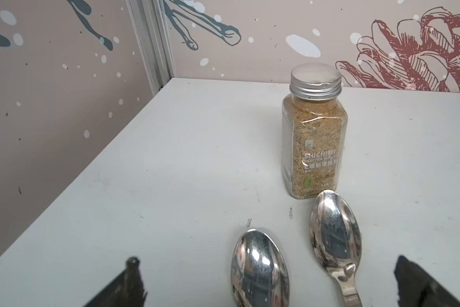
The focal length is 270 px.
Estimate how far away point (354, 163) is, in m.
0.298
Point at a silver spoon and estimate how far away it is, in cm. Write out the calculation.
Pixel: (259, 268)
Edges: (234, 299), (288, 296)
Apparent size = sqrt((288 - 234)**2 + (299 - 296)**2) = 54 px
Physical size ~ 3.6 cm
Depth = focal length * physical size / apparent size = 270 * 3.6 / 54 = 18.0 cm
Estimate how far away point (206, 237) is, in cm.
22.8
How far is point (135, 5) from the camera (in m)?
0.437
